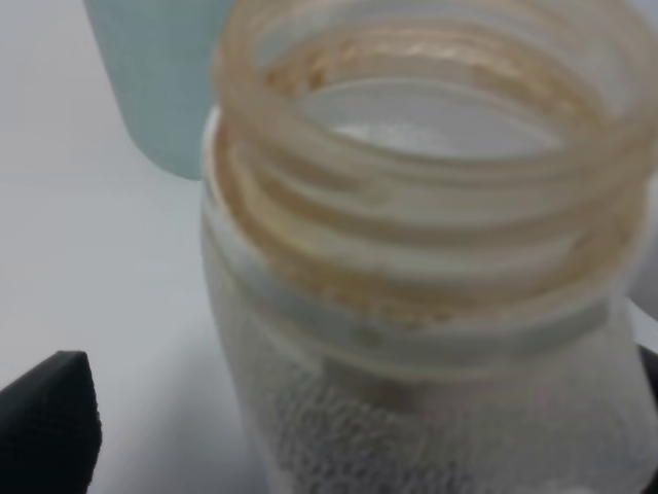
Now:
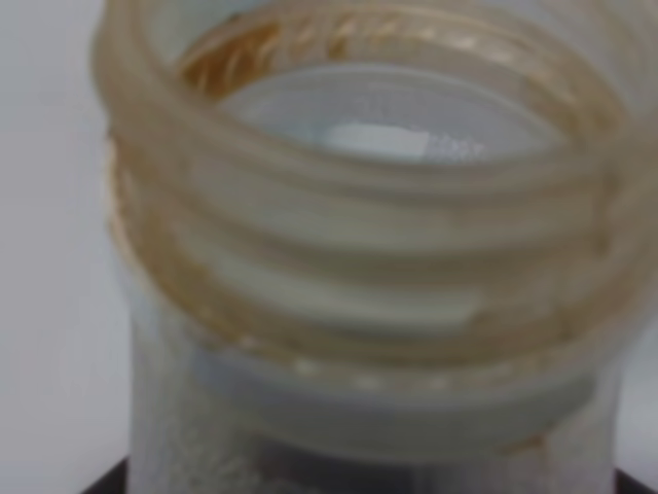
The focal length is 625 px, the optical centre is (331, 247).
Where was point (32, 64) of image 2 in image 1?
[3, 39]
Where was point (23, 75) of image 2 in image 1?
out of view
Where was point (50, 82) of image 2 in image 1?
[20, 58]
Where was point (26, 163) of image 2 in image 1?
out of view
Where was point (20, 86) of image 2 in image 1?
out of view
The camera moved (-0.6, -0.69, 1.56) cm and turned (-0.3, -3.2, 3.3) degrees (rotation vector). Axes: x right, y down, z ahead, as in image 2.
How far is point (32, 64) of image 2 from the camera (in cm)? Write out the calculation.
In image 1: (3, 39)
Lens distortion: small
With the camera's turn undone = (3, 39) rotated by (0.3, 3.2, -3.3) degrees = (35, 59)
Parallax in y = 59 - 64 = -5 px, too small to triangulate
Estimated depth ≈ 26.6 cm
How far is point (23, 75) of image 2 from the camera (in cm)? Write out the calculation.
In image 1: out of view, so can't triangulate
Estimated depth ≈ 26.0 cm
